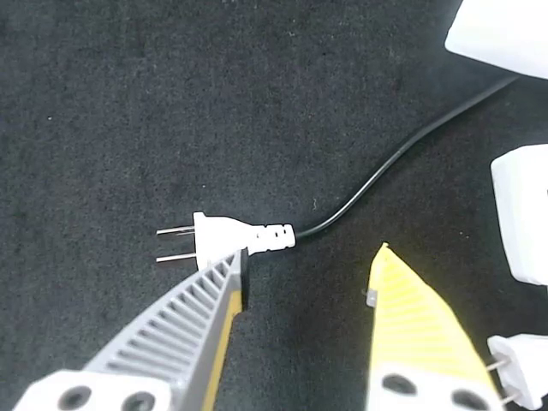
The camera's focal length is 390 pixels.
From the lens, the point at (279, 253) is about 16 cm away.
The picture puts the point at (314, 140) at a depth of 16 cm.
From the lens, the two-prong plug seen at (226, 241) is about 15 cm away.
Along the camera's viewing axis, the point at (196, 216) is 15 cm out.
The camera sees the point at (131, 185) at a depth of 17 cm.
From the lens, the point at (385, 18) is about 17 cm away.
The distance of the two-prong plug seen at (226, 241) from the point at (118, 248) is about 5 cm.
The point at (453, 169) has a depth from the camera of 16 cm.
